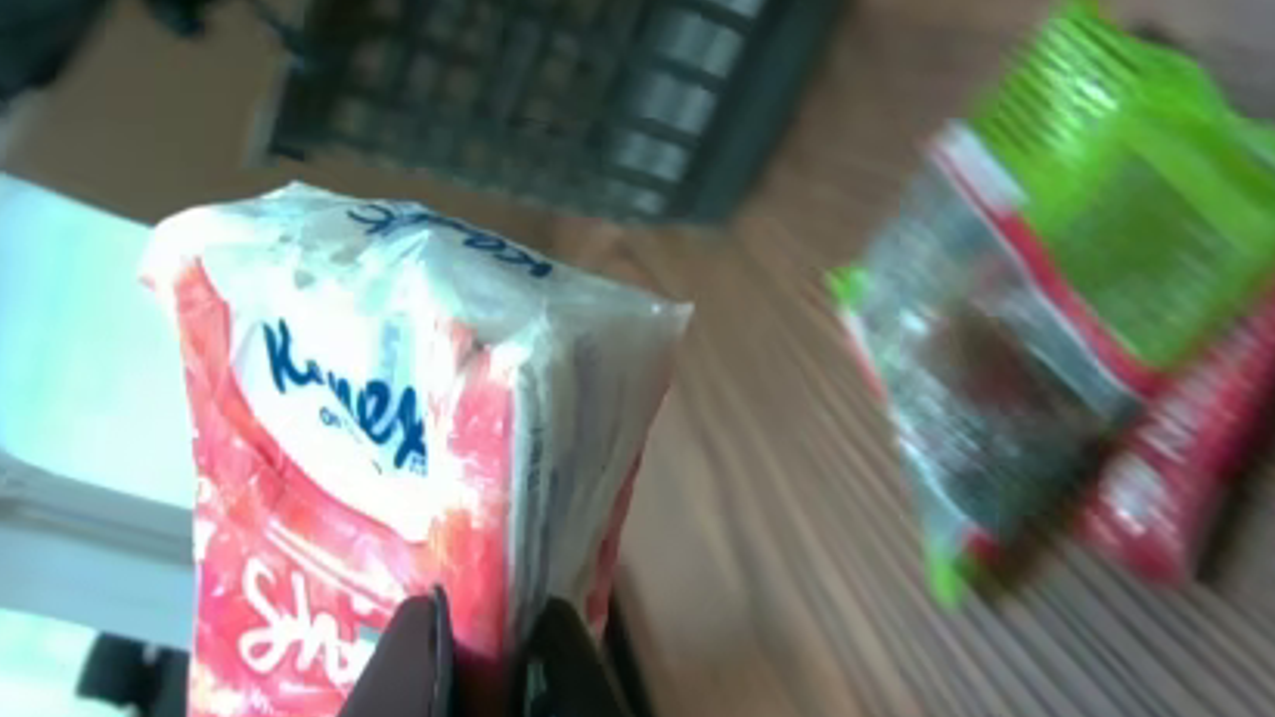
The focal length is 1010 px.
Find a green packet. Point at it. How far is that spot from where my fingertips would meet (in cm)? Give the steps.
Where the fingertips would meet: at (491, 646), depth ≈ 9.5 cm
Green packet: at (1112, 206), depth ≈ 28.8 cm
Forward = object depth - fingertip depth = 28.8 - 9.5 = 19.3 cm
Right of the fingertips ≈ 17.9 cm
Down from the fingertips ≈ -5.5 cm
Straight-line distance = sqrt(forward^2 + right^2 + down^2) = sqrt(19.3^2 + 17.9^2 + (-5.5)^2) = 26.9 cm
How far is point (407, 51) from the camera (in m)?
0.542
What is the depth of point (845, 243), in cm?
47.7
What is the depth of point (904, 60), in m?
0.476
